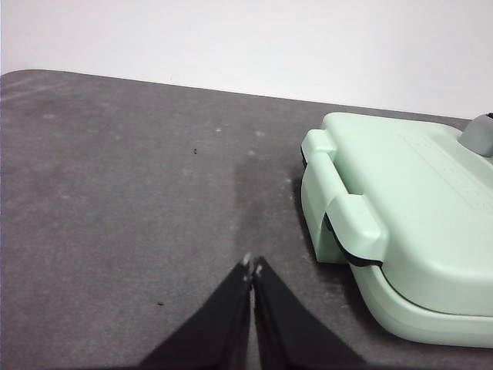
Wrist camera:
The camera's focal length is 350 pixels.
(1) To measure how far the lid at (414, 213) is from the gripper, holding the tape's zero end at the gripper, which way would the tape run as seen from the camera, left or right?
Solution: Right
(2) Suppose a robot must pull the lid at (414, 213), not push it, so it ends up further off-centre in the image. Which side of the lid at (414, 213) should the gripper hold, left or right?
Solution: Right
